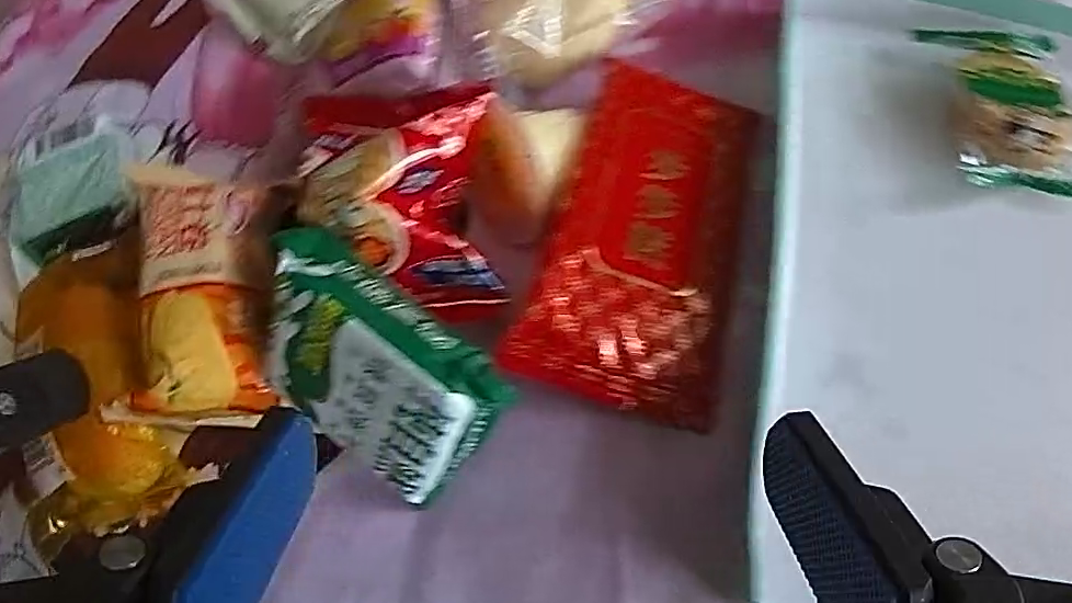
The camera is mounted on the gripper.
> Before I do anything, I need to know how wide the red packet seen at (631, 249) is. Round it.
About 6 cm.
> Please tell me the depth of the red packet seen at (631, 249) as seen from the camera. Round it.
About 18 cm.
